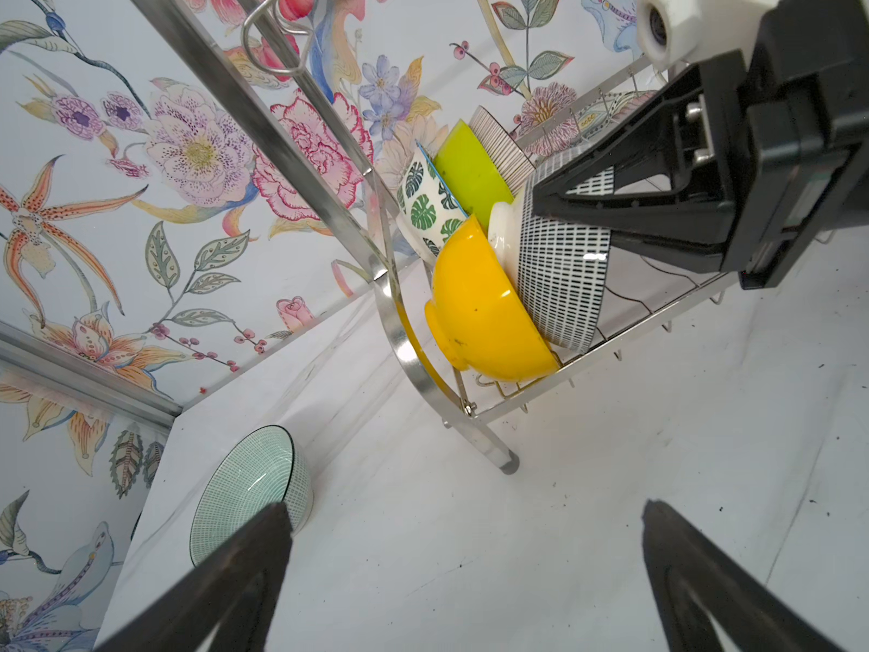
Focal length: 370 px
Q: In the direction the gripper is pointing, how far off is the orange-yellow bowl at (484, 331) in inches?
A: 4.6 inches
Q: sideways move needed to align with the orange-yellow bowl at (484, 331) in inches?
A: 0.5 inches to the right
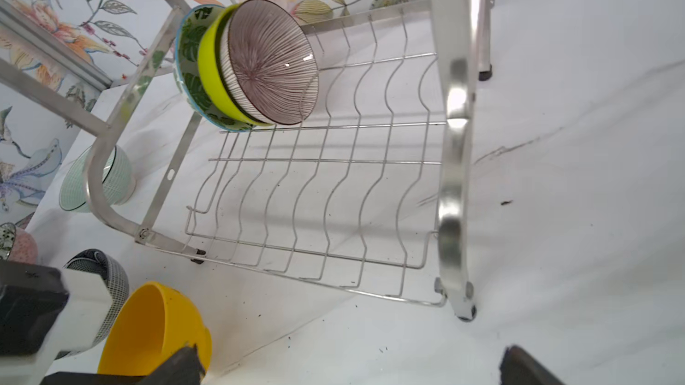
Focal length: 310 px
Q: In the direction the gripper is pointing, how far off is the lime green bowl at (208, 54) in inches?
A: 9.8 inches
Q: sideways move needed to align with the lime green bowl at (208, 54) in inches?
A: 4.9 inches to the left
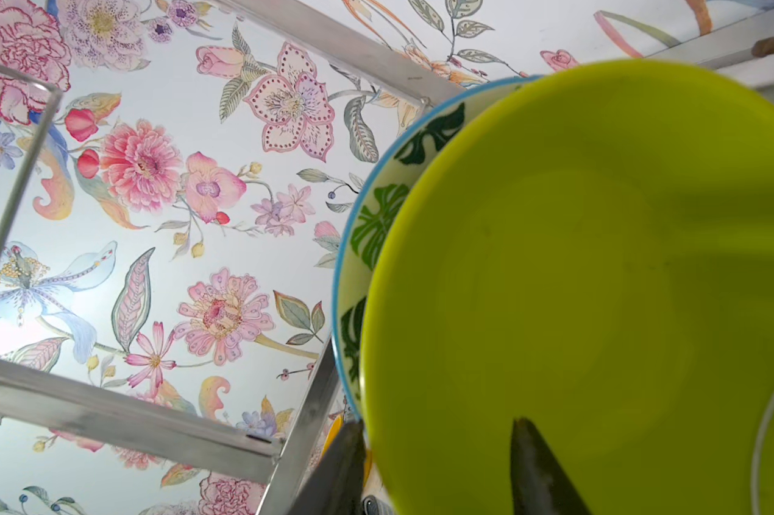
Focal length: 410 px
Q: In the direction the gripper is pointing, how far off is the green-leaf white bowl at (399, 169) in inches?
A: 2.0 inches
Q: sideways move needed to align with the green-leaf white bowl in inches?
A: 0.3 inches to the left
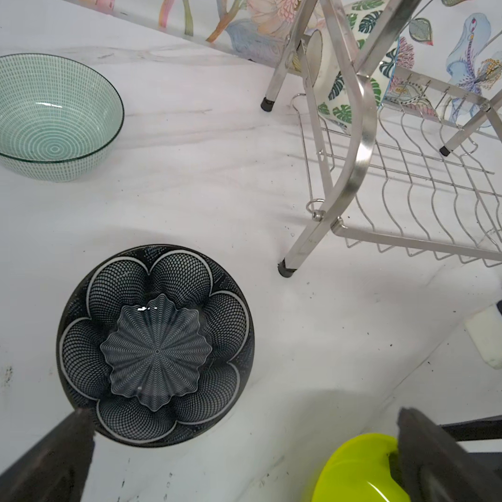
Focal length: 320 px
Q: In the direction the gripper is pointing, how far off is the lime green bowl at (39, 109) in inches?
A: 9.6 inches
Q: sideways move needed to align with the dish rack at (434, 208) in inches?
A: 10.5 inches to the right
